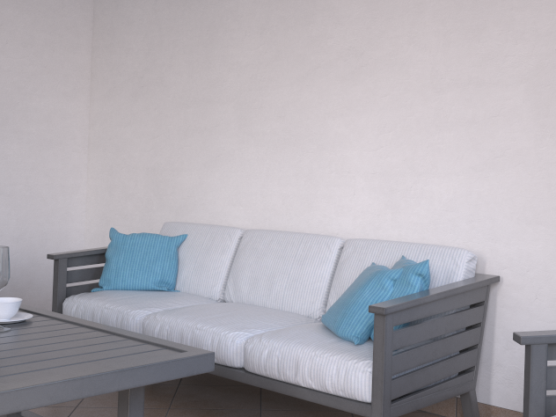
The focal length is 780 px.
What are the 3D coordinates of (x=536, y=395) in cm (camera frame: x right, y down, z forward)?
(73, 53, 219)

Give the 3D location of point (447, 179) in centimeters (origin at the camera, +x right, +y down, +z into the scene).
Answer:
(75, -13, 343)

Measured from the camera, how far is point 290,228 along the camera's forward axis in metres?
4.08

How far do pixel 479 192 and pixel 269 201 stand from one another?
126 centimetres

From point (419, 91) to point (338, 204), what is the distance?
0.71 metres

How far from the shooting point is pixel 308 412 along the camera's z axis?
3.48 m

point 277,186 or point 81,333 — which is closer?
point 81,333

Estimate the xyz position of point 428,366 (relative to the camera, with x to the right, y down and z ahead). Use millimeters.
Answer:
(557, 582, 2882)

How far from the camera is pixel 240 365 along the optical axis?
3.21m

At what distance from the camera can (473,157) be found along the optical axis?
10.9 feet

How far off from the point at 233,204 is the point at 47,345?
6.49 ft

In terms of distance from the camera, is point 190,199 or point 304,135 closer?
point 304,135

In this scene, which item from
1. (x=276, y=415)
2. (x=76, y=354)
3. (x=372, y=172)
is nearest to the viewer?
(x=76, y=354)

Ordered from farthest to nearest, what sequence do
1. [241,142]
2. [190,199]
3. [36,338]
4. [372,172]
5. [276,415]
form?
[190,199], [241,142], [372,172], [276,415], [36,338]

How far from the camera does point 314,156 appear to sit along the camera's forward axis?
397 centimetres

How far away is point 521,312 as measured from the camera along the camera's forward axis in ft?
10.5

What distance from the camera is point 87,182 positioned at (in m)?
5.40

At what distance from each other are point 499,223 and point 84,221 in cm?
312

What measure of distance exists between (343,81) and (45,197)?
2.35 m

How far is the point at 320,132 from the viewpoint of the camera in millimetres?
3942

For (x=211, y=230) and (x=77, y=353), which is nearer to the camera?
(x=77, y=353)

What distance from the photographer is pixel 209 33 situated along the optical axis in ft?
14.9

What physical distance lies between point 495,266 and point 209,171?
188cm
